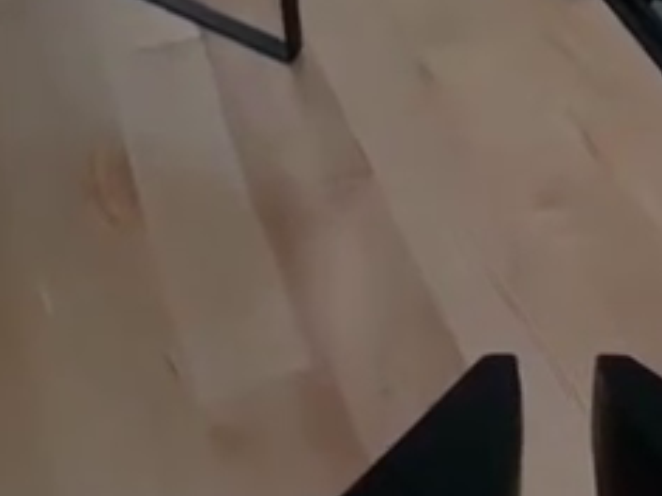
> The spot at x=469, y=325: more than 0.2 m from the lens or not?
Yep
> Do you think the spot at x=153, y=164 or the spot at x=302, y=401 is closer to the camera?
The spot at x=302, y=401, it seems.
> Say whether the spot at x=46, y=178 is located less than 0.71 m from the camera that shot this.
Yep
> Estimate depth: the spot at x=240, y=325.
About 0.343 m.
> depth from camera for the spot at x=94, y=190
About 0.387 m from the camera.
